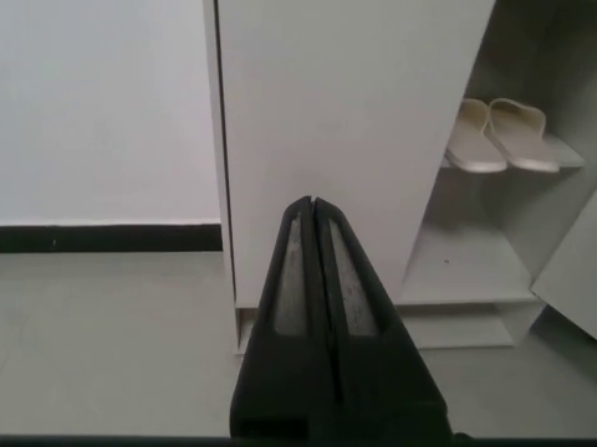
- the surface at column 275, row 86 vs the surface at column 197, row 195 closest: The surface at column 275, row 86
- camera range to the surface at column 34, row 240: 85 cm
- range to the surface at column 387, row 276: 62 cm
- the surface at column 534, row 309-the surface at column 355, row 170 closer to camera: The surface at column 355, row 170
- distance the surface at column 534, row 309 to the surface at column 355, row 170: 46 cm
